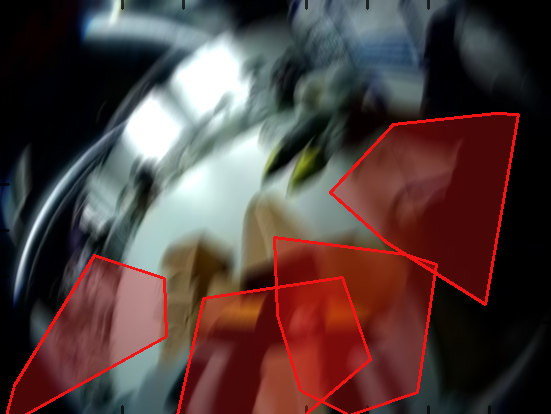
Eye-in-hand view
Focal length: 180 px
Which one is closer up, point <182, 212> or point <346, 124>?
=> point <346, 124>
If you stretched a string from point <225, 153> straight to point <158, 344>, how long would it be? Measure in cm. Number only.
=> 85.3
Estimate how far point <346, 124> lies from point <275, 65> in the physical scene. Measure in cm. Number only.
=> 403.2
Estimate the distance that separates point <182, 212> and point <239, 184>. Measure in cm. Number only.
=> 29.7
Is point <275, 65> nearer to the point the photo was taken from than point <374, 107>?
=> no
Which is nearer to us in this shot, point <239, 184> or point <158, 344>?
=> point <158, 344>
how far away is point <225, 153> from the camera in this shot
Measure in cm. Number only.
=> 83.3
